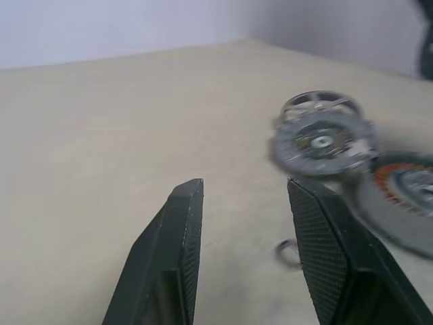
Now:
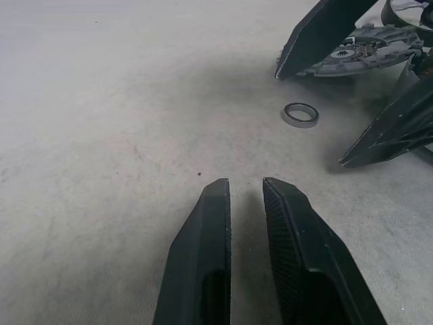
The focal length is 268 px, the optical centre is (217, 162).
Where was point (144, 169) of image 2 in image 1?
hidden
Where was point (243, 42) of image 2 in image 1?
[249, 130]
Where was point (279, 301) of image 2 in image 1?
on the gripper
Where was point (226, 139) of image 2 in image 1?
[235, 215]
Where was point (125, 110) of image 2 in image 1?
[160, 188]
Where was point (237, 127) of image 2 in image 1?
[243, 205]
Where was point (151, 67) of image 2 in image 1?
[178, 151]
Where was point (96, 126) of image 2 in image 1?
[140, 201]
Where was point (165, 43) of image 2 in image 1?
[188, 130]
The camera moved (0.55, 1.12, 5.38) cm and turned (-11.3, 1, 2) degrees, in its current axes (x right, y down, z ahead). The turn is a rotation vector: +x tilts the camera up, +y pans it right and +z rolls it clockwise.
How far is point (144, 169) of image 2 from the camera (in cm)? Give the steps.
In image 1: hidden, so can't triangulate
Depth ~ 12.3 cm
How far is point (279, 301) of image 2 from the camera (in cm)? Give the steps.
In image 1: it moves with the camera, so can't triangulate
Depth ~ 8.1 cm
